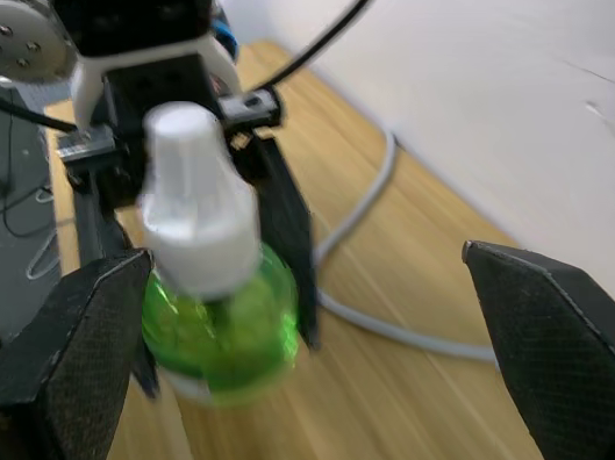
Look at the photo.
If this photo were rotated a quarter turn anticlockwise, which part would the white cap at column 198, row 207 end up in, bottom or top?
Bottom.
If this photo were rotated a quarter turn clockwise, which part would the white cap at column 198, row 207 end up in, top or bottom?
Top.
In image coordinates where y increases downward, which object has the bigger y value: the liquid bottle at column 214, row 328 or the white cap at column 198, row 207?
The liquid bottle.
